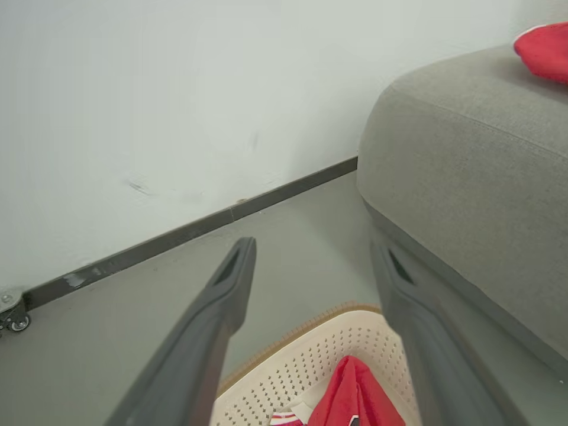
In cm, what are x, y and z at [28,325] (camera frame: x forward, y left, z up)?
(62.1, 52.8, -23.3)

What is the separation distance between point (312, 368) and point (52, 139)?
57.3 cm

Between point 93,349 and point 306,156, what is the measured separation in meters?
0.63

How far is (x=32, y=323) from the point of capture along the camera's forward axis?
624 mm

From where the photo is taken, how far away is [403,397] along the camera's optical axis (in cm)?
37.0

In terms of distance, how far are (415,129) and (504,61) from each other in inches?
7.19

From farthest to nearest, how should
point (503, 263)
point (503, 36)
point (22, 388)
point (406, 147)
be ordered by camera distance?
point (503, 36)
point (22, 388)
point (406, 147)
point (503, 263)

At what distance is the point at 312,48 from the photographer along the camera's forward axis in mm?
636

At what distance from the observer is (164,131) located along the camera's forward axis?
1.975 ft

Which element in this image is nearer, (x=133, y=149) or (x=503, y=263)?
(x=503, y=263)

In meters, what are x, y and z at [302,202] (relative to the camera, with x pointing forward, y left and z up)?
(0.817, -0.054, 0.029)

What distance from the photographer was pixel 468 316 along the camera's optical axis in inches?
19.53

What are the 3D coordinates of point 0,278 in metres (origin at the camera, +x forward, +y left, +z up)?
(0.600, 0.561, -0.130)

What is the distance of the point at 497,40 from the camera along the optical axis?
85.1 cm

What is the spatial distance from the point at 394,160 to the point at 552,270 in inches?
10.95

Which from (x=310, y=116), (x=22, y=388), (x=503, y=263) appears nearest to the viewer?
(x=503, y=263)

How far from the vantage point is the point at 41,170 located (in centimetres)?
54.5

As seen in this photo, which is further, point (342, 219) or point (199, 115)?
point (342, 219)

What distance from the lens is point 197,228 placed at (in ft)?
2.46

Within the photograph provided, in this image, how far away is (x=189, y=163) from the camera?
2.163 ft

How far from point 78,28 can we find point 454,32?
0.88 meters

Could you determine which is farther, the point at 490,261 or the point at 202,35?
the point at 202,35

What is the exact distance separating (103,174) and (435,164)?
1.978 feet
